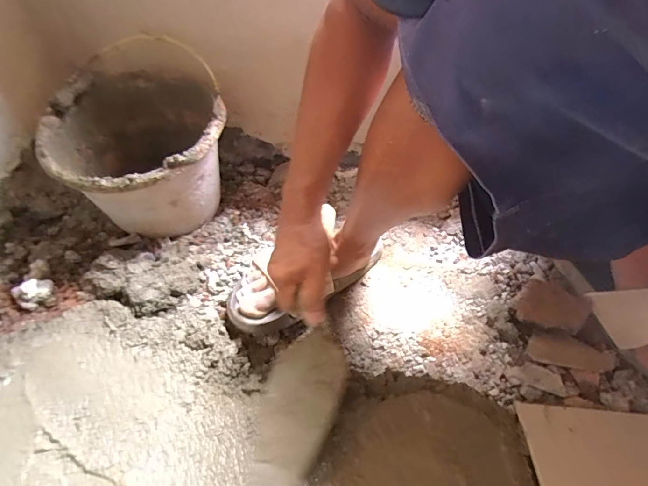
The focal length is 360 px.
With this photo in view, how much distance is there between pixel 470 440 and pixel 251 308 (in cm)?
29.0

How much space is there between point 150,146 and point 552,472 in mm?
772

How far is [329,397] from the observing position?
0.352 meters

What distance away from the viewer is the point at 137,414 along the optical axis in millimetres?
373

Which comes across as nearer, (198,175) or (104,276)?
(104,276)

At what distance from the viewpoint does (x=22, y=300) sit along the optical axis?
498 millimetres

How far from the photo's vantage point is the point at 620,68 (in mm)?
214

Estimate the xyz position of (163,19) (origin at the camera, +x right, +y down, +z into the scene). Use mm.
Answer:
(-473, -658, 1063)

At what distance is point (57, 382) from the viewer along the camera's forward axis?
0.393 meters

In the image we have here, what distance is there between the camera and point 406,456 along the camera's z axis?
0.349 metres

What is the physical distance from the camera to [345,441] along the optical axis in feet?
1.178

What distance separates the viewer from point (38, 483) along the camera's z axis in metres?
0.323

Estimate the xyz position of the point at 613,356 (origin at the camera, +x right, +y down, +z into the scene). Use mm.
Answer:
(377, 148, 470)

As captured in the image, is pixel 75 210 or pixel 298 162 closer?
pixel 298 162

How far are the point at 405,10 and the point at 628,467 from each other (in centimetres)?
45.9

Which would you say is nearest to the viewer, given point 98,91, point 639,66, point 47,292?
point 639,66

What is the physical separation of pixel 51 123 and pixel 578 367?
0.804 metres

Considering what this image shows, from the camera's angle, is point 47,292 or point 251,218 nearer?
point 47,292

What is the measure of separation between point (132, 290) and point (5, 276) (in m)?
0.223

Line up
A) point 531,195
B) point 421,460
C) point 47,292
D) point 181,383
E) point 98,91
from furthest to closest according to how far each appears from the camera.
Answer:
point 98,91, point 47,292, point 181,383, point 421,460, point 531,195

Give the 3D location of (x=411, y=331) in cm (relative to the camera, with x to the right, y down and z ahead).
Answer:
(12.3, 12.5, 51.1)

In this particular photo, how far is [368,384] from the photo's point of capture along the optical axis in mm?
415

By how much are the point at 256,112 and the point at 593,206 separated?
1.954 feet
